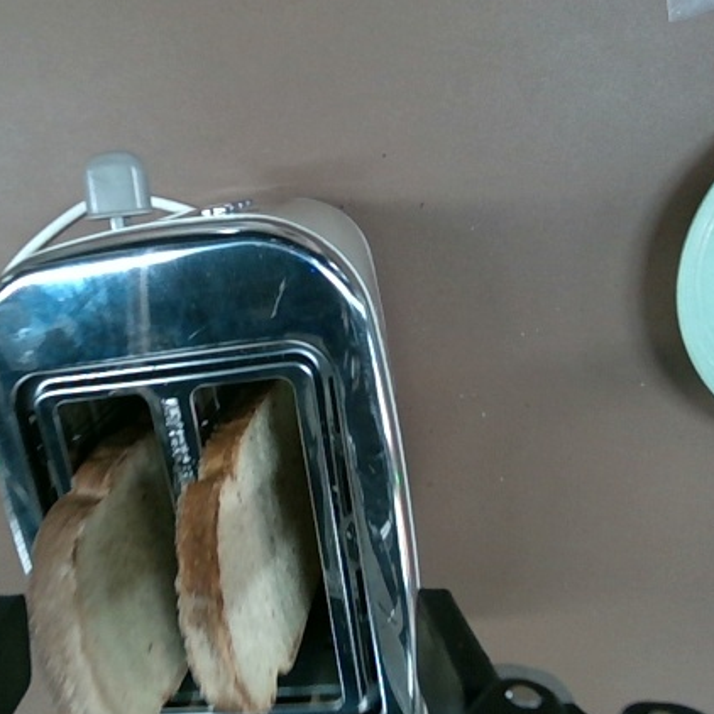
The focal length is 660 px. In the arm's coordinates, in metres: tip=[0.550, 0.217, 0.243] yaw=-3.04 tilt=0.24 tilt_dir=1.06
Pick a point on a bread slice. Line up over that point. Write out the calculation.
Bread slice: pixel (246, 521)
Spot straight below the gripper: (267, 475)
Error right in the image ≈ -0.005 m
Error up in the image ≈ -0.010 m
Image right, in the arm's axes = (cos(yaw), sin(yaw)) = (cos(-3.04), sin(-3.04)) = (-0.995, -0.101)
Image up, in the arm's axes = (-sin(yaw), cos(yaw)) = (0.101, -0.995)
Move = error right × image right + error up × image up = -0.005 × (-0.995, -0.101) + (-0.010) × (0.101, -0.995) = (0.004, 0.010) m
Target = tip + move = (0.550, 0.217) + (0.004, 0.010) = (0.554, 0.227) m
Distance to move = √(0.004² + 0.010²) = 0.011 m
Lined up to begin with (within 0.02 m)? 0.011 < 0.02, so yes
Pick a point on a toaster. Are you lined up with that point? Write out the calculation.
Toaster: pixel (151, 317)
Spot straight below the gripper: (267, 475)
Error right in the image ≈ -0.038 m
Error up in the image ≈ 0.057 m
Image right, in the arm's axes = (cos(yaw), sin(yaw)) = (cos(-3.04), sin(-3.04)) = (-0.995, -0.101)
Image up, in the arm's axes = (-sin(yaw), cos(yaw)) = (0.101, -0.995)
Move = error right × image right + error up × image up = -0.038 × (-0.995, -0.101) + 0.057 × (0.101, -0.995) = (0.044, -0.053) m
Target = tip + move = (0.550, 0.217) + (0.044, -0.053) = (0.594, 0.164) m
Distance to move = √(0.044² + (-0.053)²) = 0.069 m
Lined up (within 0.02 m)? 0.069 ≥ 0.02, so no
